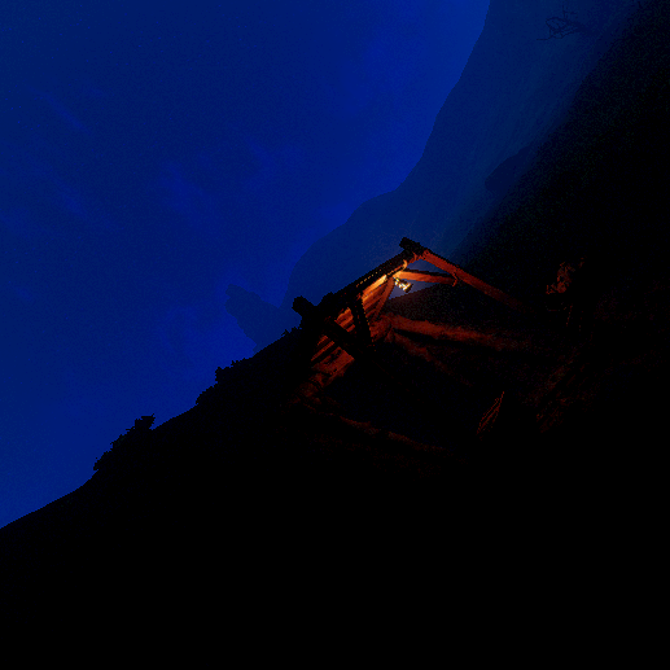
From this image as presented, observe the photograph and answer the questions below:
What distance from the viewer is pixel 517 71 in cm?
7615

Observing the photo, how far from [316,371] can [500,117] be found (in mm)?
86544

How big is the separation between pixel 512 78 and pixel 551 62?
21.0 metres

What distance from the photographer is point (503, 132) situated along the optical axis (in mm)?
72728

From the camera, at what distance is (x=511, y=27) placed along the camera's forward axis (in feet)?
249

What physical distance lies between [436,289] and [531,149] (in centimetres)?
4416

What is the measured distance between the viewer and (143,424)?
40.0 ft

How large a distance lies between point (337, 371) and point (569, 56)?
6533 centimetres

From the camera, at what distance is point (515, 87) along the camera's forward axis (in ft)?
248

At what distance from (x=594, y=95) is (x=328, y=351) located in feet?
85.8

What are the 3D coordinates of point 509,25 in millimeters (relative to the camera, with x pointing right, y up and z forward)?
(32444, 57686, 76009)

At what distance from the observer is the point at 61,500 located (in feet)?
32.6

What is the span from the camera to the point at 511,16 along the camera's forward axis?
75.2m

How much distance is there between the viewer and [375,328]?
11354 millimetres

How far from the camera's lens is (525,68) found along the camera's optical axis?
72890 mm

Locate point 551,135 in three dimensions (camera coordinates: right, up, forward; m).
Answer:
(17.88, 16.57, 34.32)

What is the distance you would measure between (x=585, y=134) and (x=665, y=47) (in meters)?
4.20

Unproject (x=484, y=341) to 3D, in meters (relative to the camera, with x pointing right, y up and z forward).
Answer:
(3.78, -0.15, 10.72)
